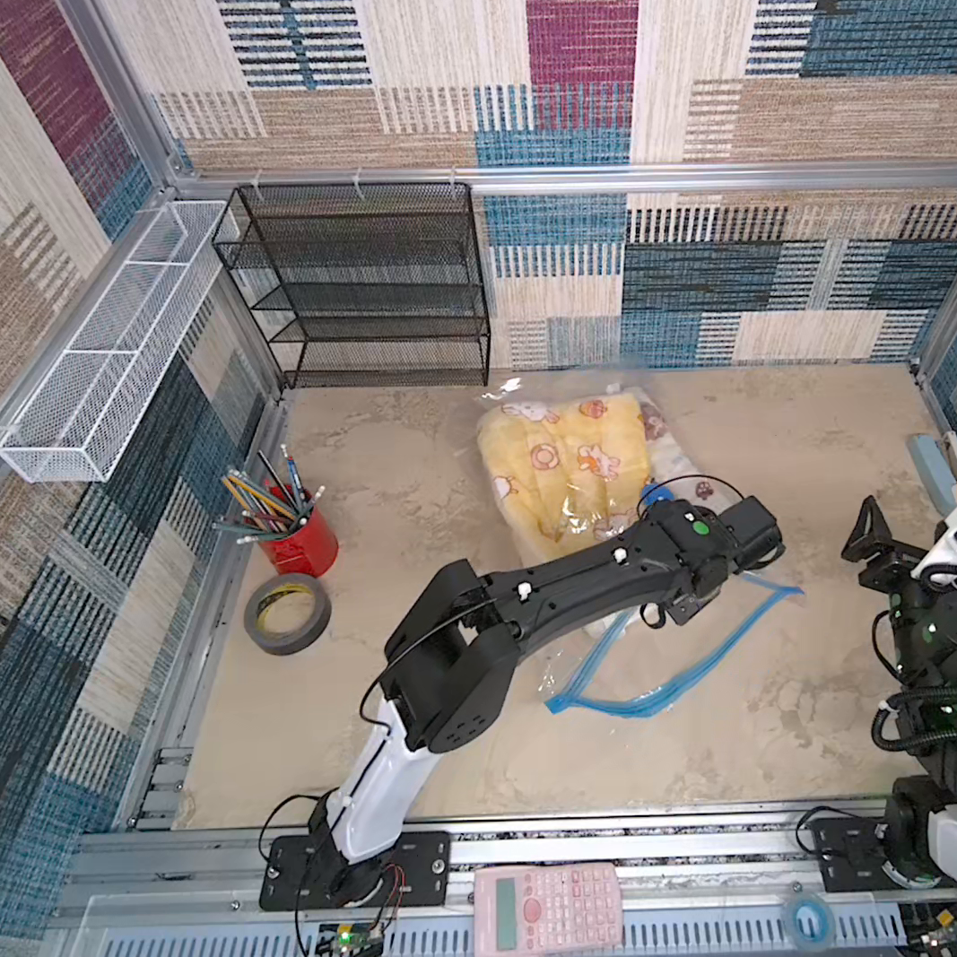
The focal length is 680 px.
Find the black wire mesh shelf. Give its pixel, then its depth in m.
(340, 279), 1.107 m
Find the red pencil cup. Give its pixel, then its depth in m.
(318, 549), 0.965 m
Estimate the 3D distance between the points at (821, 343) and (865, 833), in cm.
78.5
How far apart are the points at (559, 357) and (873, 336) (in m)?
0.57
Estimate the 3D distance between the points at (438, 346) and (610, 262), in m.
0.34
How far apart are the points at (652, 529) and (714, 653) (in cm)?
33.0
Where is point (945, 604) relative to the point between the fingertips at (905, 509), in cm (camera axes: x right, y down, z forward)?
-4.7, 6.9, -17.4
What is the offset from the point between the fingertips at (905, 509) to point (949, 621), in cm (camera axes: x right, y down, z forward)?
-4.9, 8.3, -18.4
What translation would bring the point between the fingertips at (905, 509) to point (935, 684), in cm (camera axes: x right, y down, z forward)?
-5.7, 14.4, -17.5
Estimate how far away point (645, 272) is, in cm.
111.3
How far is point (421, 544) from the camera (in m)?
1.01
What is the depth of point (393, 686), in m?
0.55
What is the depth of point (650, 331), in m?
1.21
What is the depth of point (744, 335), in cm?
122.0
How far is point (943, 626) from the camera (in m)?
0.62
